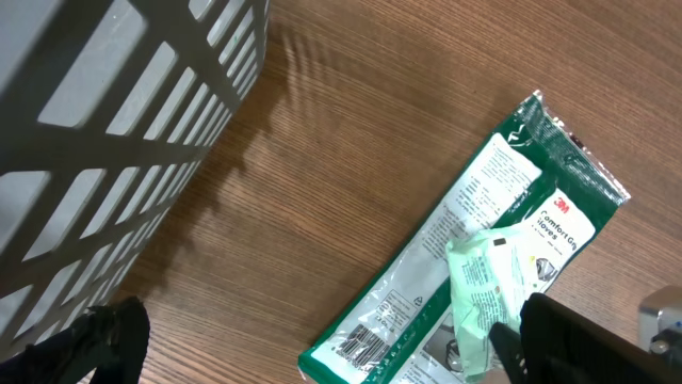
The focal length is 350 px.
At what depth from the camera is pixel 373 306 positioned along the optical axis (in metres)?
0.28

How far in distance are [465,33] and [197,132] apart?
237mm

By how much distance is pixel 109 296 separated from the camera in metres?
0.26

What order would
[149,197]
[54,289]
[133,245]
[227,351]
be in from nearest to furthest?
[54,289]
[149,197]
[133,245]
[227,351]

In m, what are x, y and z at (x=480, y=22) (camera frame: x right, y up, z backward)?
(0.120, 0.148, -0.300)

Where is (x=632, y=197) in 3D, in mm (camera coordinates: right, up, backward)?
(275, -5, -324)

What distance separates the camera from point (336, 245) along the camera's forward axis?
0.29 meters

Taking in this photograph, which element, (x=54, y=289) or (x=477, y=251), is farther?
(x=477, y=251)

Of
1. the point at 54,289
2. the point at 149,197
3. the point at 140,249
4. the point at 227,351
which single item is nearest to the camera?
the point at 54,289

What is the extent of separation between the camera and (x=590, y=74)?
31.5 centimetres

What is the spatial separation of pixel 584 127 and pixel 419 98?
160 millimetres

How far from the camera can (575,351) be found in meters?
0.08

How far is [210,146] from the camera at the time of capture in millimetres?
266

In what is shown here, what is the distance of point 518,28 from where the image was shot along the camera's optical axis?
0.30m

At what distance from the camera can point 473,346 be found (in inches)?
11.04

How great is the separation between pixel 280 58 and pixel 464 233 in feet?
0.68

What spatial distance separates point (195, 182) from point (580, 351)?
26.3 centimetres

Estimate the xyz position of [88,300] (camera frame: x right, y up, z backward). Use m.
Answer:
(-0.156, -0.066, -0.211)

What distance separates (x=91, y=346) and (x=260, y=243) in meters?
0.20

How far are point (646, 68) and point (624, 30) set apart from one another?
4.2 centimetres

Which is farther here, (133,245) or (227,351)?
(227,351)

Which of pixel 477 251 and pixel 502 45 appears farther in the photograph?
pixel 502 45

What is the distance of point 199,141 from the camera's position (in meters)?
0.23
